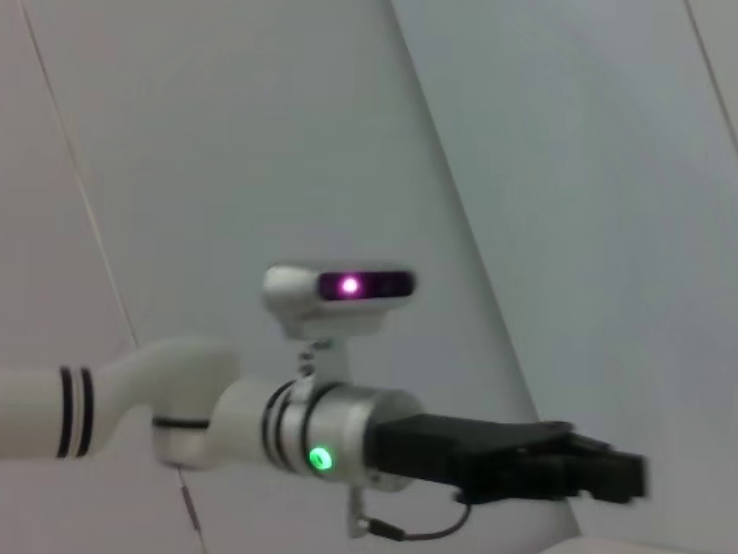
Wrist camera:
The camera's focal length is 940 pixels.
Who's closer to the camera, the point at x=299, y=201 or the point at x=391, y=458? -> point at x=391, y=458
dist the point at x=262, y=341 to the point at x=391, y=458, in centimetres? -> 49.7
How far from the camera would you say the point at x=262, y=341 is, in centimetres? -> 103.7
